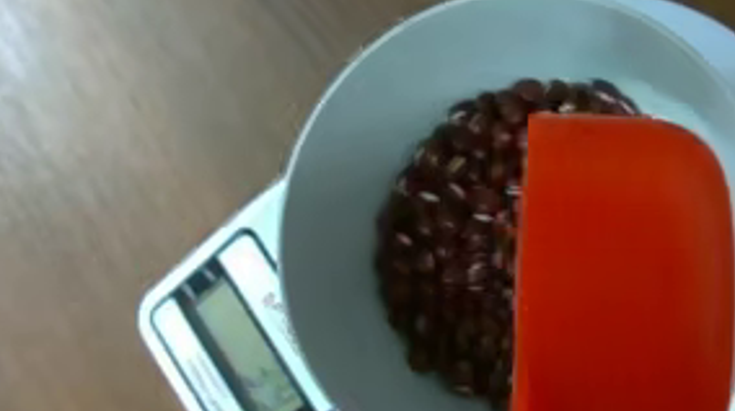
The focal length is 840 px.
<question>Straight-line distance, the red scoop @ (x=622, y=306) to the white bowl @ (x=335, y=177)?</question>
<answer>around 5.6 inches</answer>
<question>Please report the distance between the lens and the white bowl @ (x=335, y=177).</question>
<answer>around 9.0 inches</answer>
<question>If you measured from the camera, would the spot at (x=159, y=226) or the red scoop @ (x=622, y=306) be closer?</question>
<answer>the red scoop @ (x=622, y=306)</answer>
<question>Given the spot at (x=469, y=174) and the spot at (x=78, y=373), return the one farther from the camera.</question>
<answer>the spot at (x=78, y=373)</answer>
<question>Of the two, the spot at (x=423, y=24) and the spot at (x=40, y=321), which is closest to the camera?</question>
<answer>the spot at (x=423, y=24)</answer>
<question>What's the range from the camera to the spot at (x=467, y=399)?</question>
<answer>around 9.2 inches</answer>
